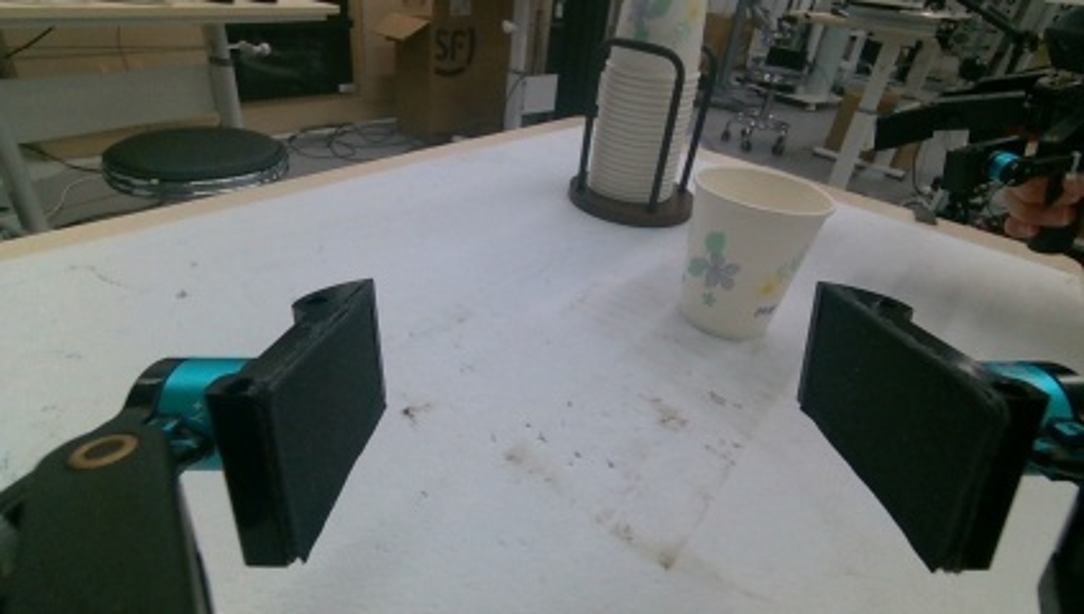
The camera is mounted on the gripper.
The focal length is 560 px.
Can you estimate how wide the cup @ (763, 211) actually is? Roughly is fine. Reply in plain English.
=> For the cup @ (763, 211), the width is 56 millimetres.
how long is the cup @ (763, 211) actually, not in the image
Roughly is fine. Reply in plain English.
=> Physically, the cup @ (763, 211) is about 96 millimetres in length.
